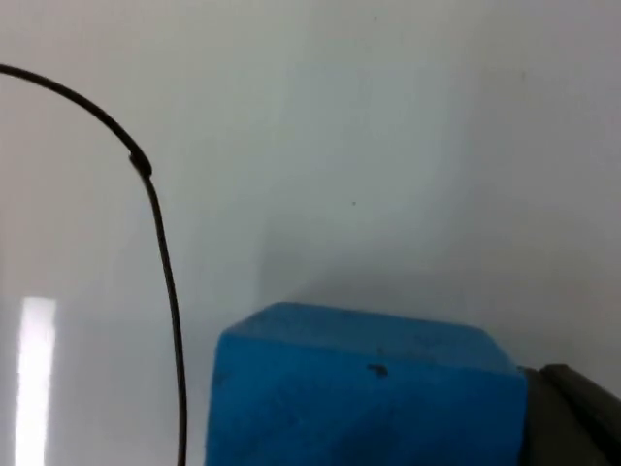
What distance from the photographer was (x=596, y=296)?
0.467 ft

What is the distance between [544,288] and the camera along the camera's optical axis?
144 mm

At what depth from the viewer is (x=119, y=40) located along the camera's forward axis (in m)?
0.159

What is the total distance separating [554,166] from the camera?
144 millimetres

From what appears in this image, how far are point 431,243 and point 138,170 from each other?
3.12 inches

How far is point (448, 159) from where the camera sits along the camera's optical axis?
147mm

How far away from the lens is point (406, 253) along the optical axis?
14.9 cm

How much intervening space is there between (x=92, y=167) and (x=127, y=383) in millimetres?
59

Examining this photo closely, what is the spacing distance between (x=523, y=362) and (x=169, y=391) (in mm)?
90

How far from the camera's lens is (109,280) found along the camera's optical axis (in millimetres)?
159

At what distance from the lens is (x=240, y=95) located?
0.508 feet

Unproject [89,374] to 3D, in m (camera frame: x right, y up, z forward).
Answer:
(-0.059, -0.033, 0.160)

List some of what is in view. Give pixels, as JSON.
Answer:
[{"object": "blue cube", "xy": [365, 389]}]

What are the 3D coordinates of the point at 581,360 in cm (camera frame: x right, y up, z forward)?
(6.5, -2.6, 14.3)

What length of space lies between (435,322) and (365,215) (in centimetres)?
3.2
